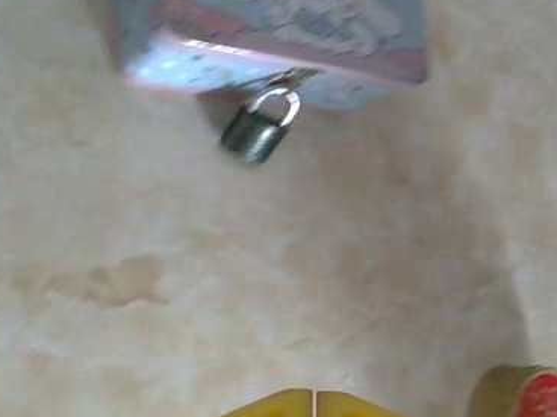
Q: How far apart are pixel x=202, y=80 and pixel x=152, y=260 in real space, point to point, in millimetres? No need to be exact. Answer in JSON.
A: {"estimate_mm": 103}
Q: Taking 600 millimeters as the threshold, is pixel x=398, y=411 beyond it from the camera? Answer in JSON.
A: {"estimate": false}
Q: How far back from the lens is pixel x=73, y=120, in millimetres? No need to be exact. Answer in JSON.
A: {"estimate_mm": 316}
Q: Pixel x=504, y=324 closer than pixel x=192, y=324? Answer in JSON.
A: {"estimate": false}
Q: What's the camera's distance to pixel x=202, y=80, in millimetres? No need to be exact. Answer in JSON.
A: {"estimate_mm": 333}
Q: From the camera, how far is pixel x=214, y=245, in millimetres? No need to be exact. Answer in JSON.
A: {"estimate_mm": 349}
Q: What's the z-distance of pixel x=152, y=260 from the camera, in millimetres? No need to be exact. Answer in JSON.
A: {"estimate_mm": 327}
